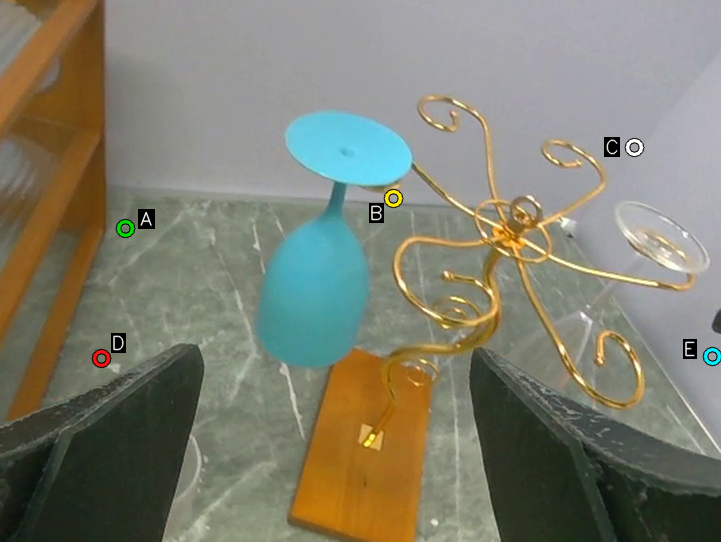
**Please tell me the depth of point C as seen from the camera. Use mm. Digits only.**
938

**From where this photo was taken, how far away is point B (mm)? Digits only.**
888

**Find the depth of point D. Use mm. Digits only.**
536

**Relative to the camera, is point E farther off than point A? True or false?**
True.

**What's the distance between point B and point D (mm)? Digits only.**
519

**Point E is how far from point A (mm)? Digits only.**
867

